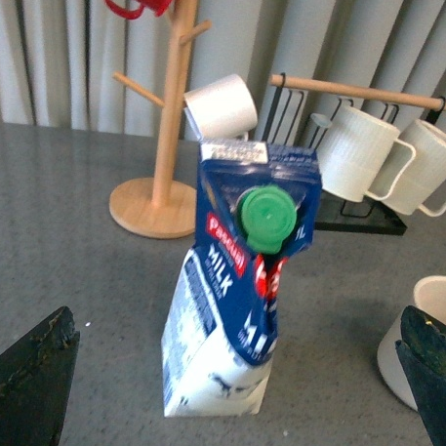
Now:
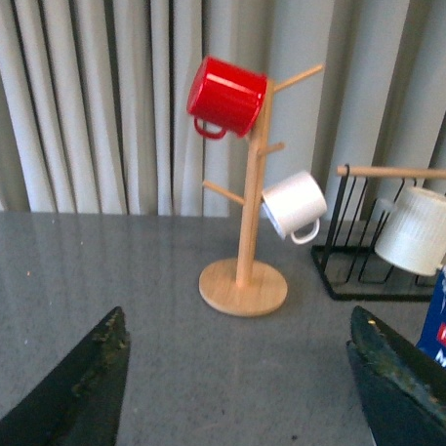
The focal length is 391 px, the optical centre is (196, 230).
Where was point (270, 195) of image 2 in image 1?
[194, 98]
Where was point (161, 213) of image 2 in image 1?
[75, 126]
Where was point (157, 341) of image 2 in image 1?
[53, 261]
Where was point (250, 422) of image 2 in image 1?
[152, 348]
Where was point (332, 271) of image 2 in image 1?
hidden
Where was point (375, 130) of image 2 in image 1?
[316, 47]
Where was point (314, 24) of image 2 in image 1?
out of view
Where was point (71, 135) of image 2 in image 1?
out of view
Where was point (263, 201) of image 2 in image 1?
[186, 105]
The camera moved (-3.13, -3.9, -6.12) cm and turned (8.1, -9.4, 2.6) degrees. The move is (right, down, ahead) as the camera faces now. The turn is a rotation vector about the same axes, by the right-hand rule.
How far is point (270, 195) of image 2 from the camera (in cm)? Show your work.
Same point in image 1: (194, 98)
Lens distortion: small
With the camera's turn undone = (194, 98) rotated by (-8.1, 9.4, -2.6) degrees = (253, 155)
Disparity in y = 155 - 195 = -40 px
Pixels from centre = 155 - 230 = -75 px
Depth = (focal length · move down - pixels from centre · move ahead) / disparity = (391 · (-3.9) - (-75) · (-6.12)) / (-40) = (-1524.9 - 459) / (-40) = -1983.9 / (-40) = 49.6 cm
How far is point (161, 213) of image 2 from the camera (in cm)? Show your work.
Same point in image 1: (75, 126)
Lens distortion: small
With the camera's turn undone = (75, 126) rotated by (-8.1, 9.4, -2.6) degrees = (142, 190)
Disparity in y = 190 - 213 = -23 px
Pixels from centre = 190 - 230 = -40 px
Depth = (focal length · move down - pixels from centre · move ahead) / disparity = (391 · (-3.9) - (-40) · (-6.12)) / (-23) = (-1524.9 - 244.8) / (-23) = -1769.7 / (-23) = 76.9 cm
